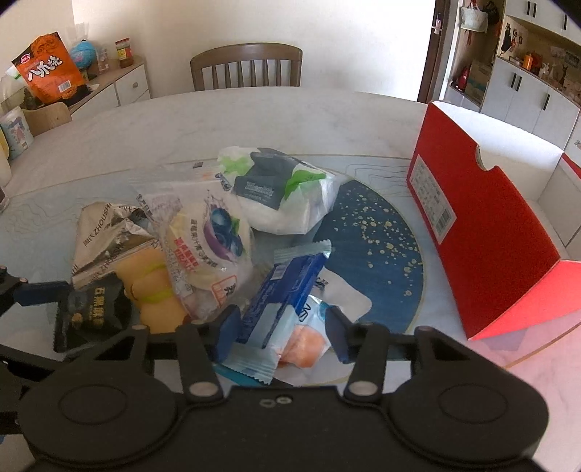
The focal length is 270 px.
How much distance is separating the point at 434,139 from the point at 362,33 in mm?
1054

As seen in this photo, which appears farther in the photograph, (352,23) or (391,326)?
(352,23)

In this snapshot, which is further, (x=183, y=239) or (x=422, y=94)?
(x=422, y=94)

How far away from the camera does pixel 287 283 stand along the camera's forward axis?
6.63 inches

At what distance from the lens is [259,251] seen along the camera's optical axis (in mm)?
227

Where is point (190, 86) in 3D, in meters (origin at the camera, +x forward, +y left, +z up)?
(1.016, 0.428, 0.729)

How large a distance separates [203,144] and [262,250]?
21.1cm

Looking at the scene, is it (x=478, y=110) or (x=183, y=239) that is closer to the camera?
(x=183, y=239)

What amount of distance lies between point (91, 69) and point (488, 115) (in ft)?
9.46

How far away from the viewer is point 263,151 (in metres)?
0.25

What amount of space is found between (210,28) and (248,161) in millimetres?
1049

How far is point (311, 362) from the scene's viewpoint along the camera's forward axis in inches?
6.35

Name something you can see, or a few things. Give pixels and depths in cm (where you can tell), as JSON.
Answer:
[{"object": "blue speckled round mat", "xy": [378, 254], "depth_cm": 22.8}, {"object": "sideboard", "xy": [105, 87], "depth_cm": 63.9}, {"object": "open red box", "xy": [483, 232], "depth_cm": 16.1}, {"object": "orange-and-white sachet", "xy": [305, 341], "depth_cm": 16.4}, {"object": "white wipes pack", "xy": [283, 192]}, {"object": "blue-and-white packet", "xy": [280, 298], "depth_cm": 16.0}]

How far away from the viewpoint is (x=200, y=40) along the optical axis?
2.798 ft

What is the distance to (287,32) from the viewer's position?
34.14 inches

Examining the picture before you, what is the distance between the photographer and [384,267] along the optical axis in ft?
0.72

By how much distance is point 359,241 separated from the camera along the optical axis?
23.7 cm

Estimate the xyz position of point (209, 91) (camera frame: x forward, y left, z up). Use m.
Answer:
(0.502, 0.164, 0.340)
